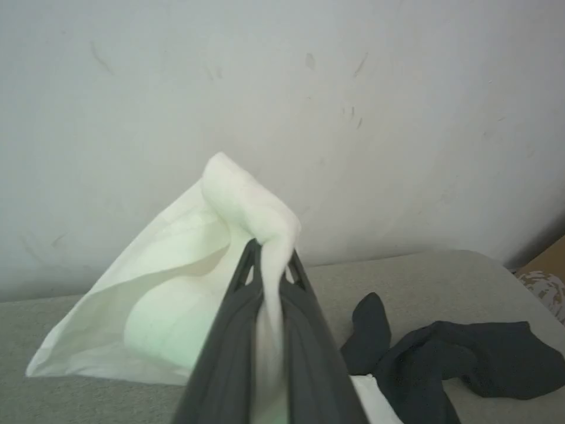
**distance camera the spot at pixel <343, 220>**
about 19.7 in

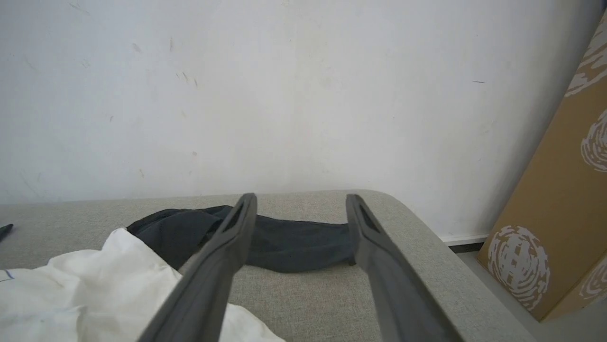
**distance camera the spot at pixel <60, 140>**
about 18.4 in

